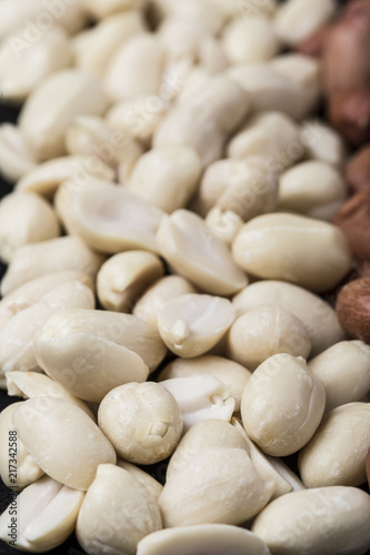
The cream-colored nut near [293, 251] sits 5 inches from the camera.
